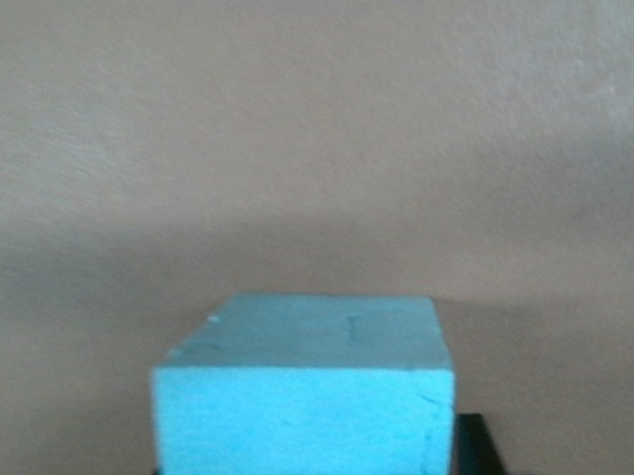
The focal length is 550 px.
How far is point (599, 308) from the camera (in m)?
0.165
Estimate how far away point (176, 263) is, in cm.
16.4
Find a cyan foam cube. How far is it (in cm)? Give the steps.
Position in the image: (305, 414)
Edge pixels: (156, 433), (450, 433)
Size in pixels = 450 - 156 = 294 px
Actual size: about 5.9 cm
Depth = focal length * actual size / size in pixels = 550 * 5.9 / 294 = 11.0 cm
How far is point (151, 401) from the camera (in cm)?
17.0
